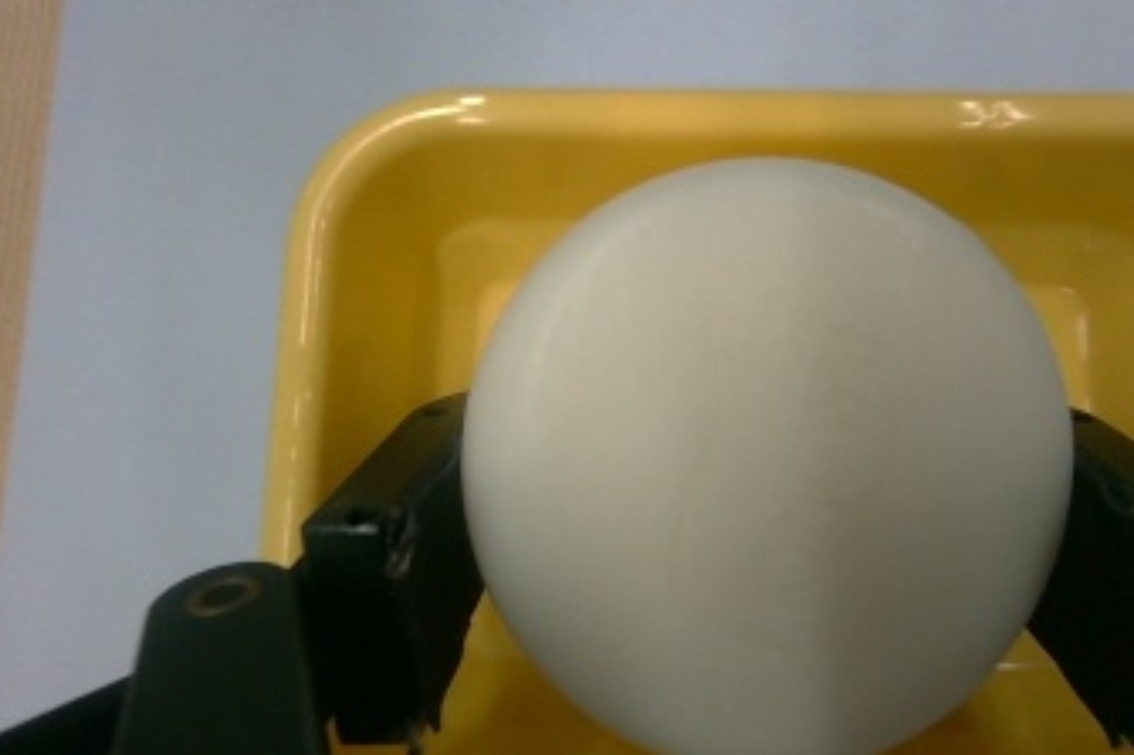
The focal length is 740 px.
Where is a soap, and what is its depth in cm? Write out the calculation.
Position in the image: (766, 455)
Edge pixels: (627, 739), (903, 188)
Size in pixels = √((903 - 627)² + (739 - 188)²) = 616 px
Actual size ≈ 5.7 cm
Depth = focal length · actual size / size in pixels = 740 · 5.7 / 616 = 6.8 cm
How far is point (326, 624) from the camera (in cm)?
6.2
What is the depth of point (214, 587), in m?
0.06
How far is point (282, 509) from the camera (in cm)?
8.6
